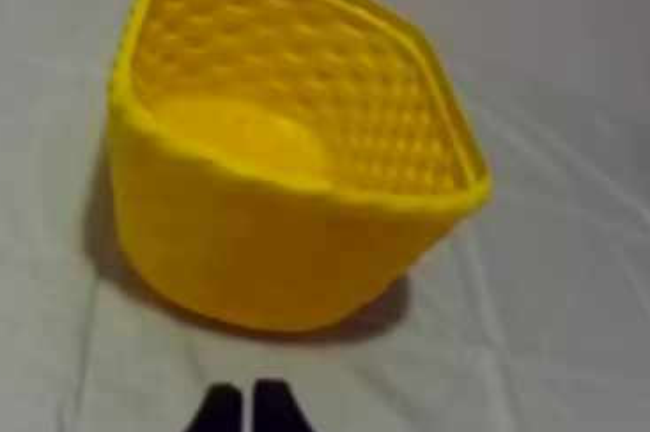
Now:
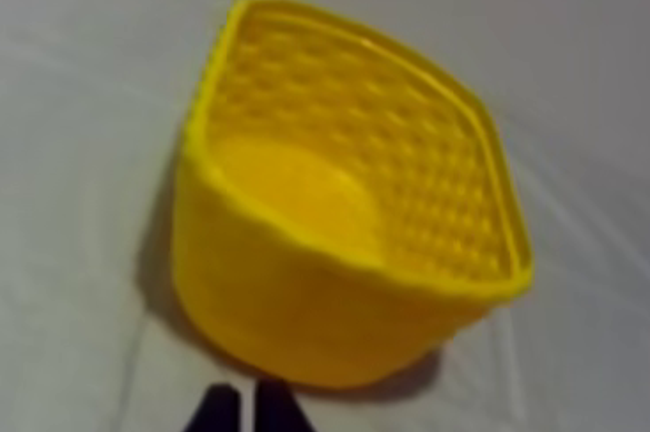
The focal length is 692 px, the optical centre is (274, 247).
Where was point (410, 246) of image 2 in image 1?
[362, 182]
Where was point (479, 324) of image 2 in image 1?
[441, 246]
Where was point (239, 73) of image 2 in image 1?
[167, 31]
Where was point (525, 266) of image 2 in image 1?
[481, 179]
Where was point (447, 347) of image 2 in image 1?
[413, 277]
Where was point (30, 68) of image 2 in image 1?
out of view
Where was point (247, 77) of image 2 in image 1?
[175, 34]
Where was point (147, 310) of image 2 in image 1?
[99, 276]
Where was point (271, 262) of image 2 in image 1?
[213, 201]
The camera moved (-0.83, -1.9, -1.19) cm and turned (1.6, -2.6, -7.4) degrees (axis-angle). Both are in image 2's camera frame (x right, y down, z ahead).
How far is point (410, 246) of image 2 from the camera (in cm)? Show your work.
In image 1: (362, 182)
Lens distortion: small
With the camera's turn undone = (362, 182) rotated by (-1.6, 2.6, 7.4) degrees = (400, 215)
Parallax in y = 215 - 246 = -31 px
Pixels from centre = 215 - 247 = -32 px
Depth = (focal length * move down - pixels from centre * move ahead) / parallax = (692 * (-1.9) - (-32) * (-1.19)) / (-31) = (-1314.8 - 38.08) / (-31) = -1352.88 / (-31) = 43.6 cm
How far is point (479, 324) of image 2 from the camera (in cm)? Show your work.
In image 1: (441, 246)
Lens distortion: too large to triangulate
Depth by eye: about 44.6 cm
